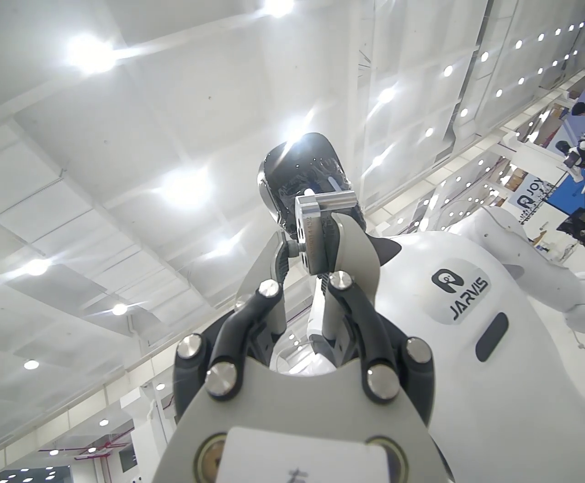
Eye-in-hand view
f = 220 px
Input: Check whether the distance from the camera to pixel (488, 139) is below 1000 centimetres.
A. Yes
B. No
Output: A
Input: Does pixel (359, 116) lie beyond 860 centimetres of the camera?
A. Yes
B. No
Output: B
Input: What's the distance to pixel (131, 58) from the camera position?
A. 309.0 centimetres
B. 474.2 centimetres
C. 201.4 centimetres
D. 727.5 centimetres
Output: C
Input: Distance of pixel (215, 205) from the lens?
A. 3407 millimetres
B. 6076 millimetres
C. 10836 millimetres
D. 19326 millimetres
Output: A
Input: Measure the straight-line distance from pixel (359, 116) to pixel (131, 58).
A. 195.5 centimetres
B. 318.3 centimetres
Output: B
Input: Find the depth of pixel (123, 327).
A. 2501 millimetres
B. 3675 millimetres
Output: B
